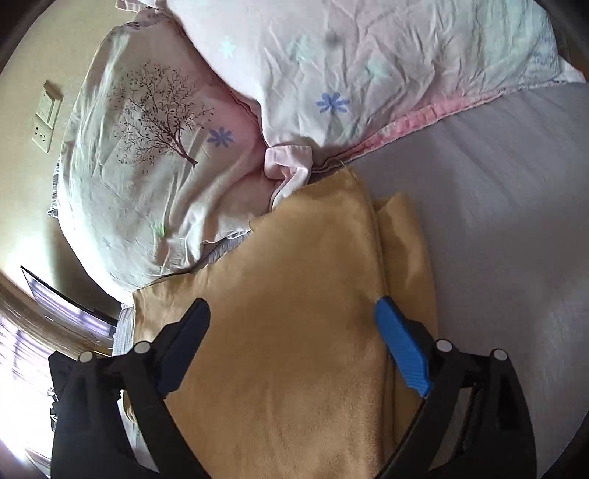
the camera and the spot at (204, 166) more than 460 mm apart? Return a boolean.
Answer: false
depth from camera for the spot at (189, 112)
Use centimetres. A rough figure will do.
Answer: Its depth is about 19 cm.
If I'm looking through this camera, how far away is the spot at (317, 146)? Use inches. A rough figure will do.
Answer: I'd say 8 in.
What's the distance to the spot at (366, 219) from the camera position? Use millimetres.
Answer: 145 mm.
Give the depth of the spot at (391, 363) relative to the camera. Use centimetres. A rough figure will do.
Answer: 10 cm.
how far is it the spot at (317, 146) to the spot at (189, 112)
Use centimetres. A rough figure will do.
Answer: 14 cm or so.
